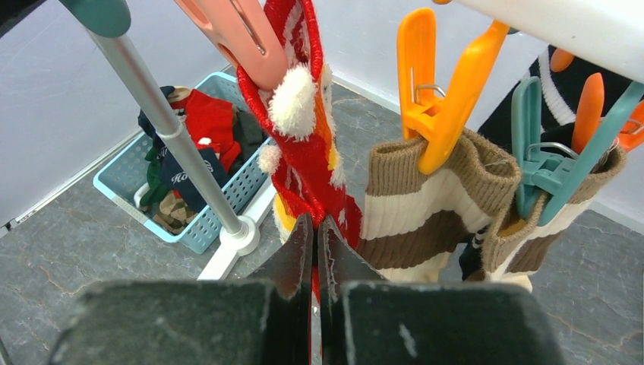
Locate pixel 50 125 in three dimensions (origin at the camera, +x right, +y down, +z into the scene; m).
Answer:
(-0.516, -0.112, 0.622)

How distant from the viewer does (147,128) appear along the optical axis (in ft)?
1.763

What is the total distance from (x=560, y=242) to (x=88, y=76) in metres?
0.855

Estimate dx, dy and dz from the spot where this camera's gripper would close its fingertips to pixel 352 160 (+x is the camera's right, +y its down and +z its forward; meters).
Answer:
(0.059, -0.058, 0.432)

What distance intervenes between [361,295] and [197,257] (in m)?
0.530

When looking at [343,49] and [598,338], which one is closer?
[598,338]

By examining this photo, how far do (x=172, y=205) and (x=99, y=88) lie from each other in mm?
322

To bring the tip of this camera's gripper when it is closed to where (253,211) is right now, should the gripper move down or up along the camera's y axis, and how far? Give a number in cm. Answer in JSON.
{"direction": "down", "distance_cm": 2.8}

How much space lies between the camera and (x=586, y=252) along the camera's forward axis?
1.481 feet

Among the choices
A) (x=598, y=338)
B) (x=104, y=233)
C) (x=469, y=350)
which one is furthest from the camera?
(x=104, y=233)

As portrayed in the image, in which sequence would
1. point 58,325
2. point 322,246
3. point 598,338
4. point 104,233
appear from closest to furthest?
1. point 322,246
2. point 598,338
3. point 58,325
4. point 104,233

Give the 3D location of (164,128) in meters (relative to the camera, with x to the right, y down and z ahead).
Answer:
(-0.140, -0.049, 0.294)

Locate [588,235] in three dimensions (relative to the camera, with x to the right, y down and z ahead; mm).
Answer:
(383, 74, 464)

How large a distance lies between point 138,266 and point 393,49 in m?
0.557

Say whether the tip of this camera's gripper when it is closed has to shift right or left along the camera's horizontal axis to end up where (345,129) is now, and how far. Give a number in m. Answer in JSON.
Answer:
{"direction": "right", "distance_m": 0.048}

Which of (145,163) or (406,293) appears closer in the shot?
(406,293)

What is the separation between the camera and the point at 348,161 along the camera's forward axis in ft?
1.903

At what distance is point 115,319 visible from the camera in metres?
0.032

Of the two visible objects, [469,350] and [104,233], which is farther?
[104,233]

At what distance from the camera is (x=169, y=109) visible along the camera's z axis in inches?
11.40

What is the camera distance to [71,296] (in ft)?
1.648

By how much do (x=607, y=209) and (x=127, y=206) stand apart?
70.8 cm

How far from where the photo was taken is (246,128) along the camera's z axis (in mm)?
573

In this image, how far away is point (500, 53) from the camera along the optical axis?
17.84 inches

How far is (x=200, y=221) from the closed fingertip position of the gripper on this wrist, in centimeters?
35.9

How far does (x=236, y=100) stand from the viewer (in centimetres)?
63.1

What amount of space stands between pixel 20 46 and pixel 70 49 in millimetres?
68
